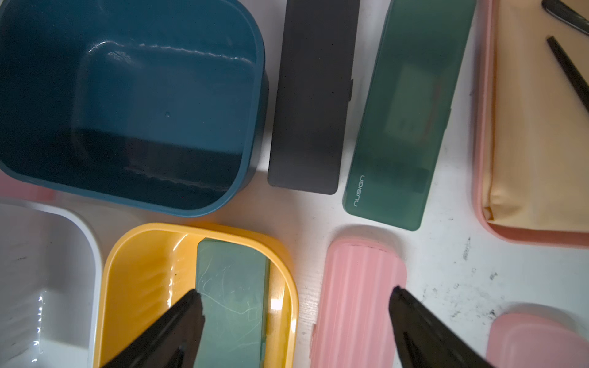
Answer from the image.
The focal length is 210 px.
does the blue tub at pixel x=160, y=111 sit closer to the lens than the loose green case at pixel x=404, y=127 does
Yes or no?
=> no
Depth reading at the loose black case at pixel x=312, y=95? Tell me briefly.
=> About 19.0 cm from the camera.
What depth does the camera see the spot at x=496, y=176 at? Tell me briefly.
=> Around 18.5 cm.
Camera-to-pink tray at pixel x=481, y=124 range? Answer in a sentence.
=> The depth is 18.7 cm.
